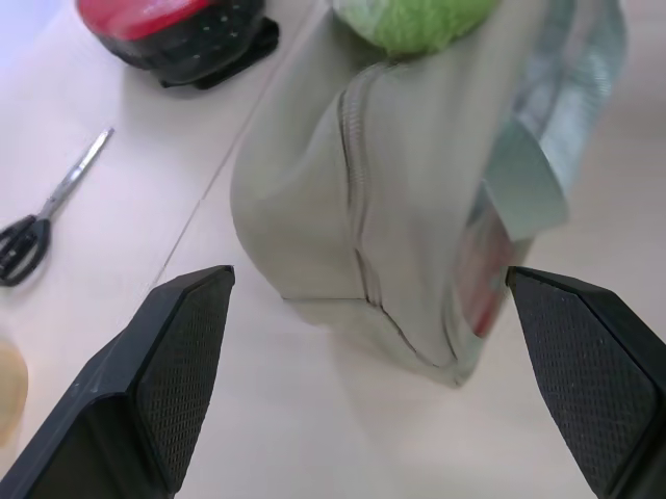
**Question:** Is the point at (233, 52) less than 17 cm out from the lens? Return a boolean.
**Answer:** false

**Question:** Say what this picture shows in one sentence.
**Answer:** A robot gripper's two dark jaws are open in front of a pale fabric bag on a light surface, with scissors and a few other items around it.

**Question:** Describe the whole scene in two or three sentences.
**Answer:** A pale greyish fabric bag with a zipper lies on a whitish surface, with a round green item at the top of the picture. Scissors with black handles lie to the left, and a red and black object sits near the top left. Two dark gripper jaws with textured pads reach in from the bottom corners.

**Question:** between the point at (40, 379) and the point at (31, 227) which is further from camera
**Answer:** point at (31, 227)

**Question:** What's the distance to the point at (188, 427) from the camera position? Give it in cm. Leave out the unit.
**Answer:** 7.3

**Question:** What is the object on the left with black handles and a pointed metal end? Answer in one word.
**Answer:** Scissors

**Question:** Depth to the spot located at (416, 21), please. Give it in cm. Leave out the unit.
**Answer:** 11.7

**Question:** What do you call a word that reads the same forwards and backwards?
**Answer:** A palindrome

